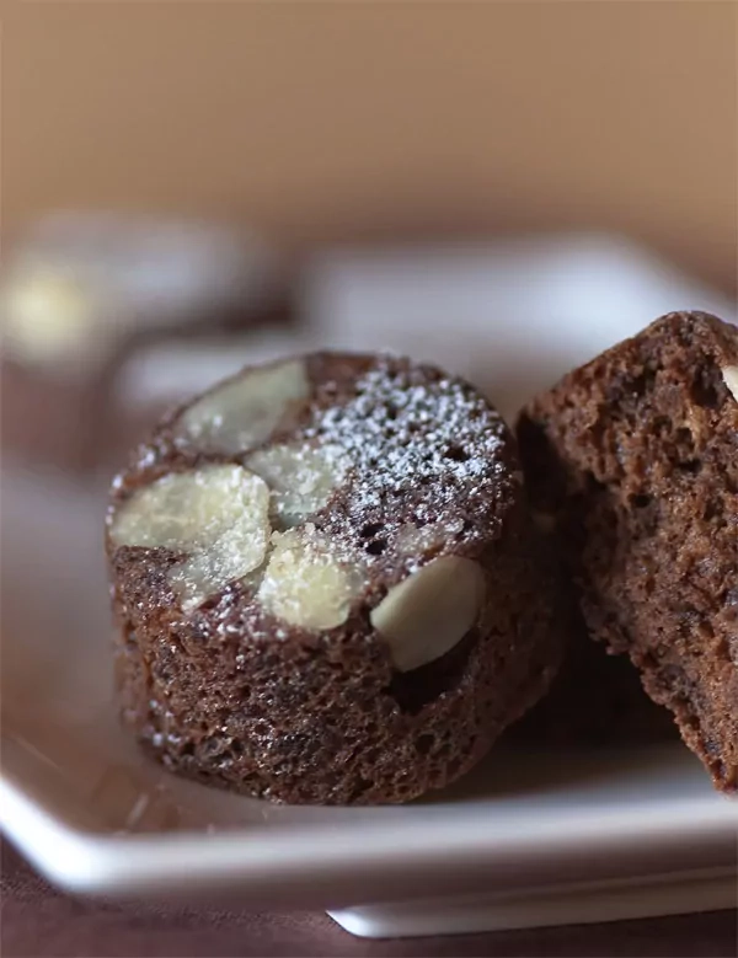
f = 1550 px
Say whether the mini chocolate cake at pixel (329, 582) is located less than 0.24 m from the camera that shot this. yes
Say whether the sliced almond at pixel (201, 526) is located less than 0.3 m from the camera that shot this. yes
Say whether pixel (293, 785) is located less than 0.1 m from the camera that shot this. no
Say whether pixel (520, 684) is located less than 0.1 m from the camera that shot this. no
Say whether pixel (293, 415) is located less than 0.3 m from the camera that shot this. yes
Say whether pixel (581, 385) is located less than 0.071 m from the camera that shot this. no
